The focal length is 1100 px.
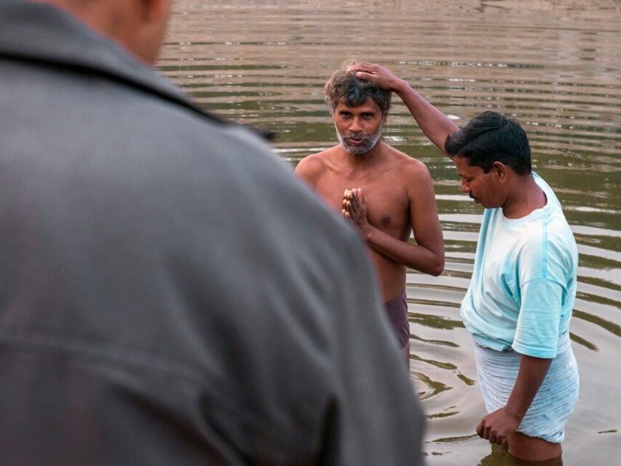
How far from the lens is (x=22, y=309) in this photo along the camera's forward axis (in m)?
1.14

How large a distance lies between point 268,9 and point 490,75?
491 centimetres

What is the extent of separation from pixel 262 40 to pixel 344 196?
9616 mm

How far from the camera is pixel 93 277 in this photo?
1.14 meters

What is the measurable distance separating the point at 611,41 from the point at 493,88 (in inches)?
128

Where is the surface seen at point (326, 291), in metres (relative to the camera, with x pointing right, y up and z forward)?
(0.02, -0.07, 1.25)

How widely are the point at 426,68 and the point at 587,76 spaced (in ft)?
5.89

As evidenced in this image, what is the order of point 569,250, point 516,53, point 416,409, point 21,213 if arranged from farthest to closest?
point 516,53
point 569,250
point 416,409
point 21,213

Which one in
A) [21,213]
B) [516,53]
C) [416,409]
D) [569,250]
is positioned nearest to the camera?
[21,213]

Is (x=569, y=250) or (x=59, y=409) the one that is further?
(x=569, y=250)

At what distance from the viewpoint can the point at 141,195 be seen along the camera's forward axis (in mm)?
1154

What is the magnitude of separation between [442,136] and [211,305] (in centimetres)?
384

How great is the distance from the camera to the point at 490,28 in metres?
15.1

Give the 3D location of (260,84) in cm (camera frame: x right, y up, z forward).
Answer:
(-53, 158, 1172)

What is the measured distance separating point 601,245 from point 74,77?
6.73 metres

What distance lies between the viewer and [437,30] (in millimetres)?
14920

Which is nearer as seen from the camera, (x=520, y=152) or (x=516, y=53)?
(x=520, y=152)

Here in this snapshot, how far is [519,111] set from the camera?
35.7ft

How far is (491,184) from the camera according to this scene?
4.10 meters

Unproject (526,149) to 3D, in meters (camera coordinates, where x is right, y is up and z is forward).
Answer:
(0.80, 0.31, 4.11)

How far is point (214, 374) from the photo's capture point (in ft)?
3.88

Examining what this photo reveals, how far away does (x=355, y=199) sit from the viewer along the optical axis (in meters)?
4.65

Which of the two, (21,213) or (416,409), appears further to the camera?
(416,409)
